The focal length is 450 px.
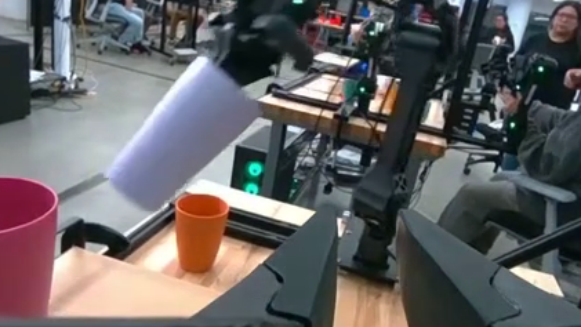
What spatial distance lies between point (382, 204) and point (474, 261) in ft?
2.147

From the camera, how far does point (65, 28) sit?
401.9 centimetres

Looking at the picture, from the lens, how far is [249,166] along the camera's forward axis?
237.6 centimetres

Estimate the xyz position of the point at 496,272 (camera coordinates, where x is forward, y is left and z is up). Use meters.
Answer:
(0.069, -0.033, -0.018)

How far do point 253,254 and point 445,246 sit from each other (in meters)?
0.717

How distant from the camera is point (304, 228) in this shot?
92mm

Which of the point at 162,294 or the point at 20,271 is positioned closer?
the point at 20,271

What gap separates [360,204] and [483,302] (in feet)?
2.256

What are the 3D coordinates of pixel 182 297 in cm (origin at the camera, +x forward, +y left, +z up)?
(43.0, 9.9, -12.5)

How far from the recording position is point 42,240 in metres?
0.285

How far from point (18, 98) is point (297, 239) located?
13.075ft

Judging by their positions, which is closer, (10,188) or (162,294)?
(10,188)

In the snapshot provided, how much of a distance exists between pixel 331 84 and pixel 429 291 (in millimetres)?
2409

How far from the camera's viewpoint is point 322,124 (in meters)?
1.873

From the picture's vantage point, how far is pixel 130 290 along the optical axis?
429 millimetres

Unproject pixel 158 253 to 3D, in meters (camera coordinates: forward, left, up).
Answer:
(0.726, 0.205, -0.141)

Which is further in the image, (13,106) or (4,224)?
(13,106)

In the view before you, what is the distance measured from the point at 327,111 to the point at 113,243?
136.5cm

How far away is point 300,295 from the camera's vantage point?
0.212 feet

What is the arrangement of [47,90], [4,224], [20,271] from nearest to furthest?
[20,271], [4,224], [47,90]

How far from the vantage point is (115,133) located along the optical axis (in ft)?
11.817

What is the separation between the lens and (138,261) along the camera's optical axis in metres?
0.698

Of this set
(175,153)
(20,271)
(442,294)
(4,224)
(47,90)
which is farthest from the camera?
(47,90)
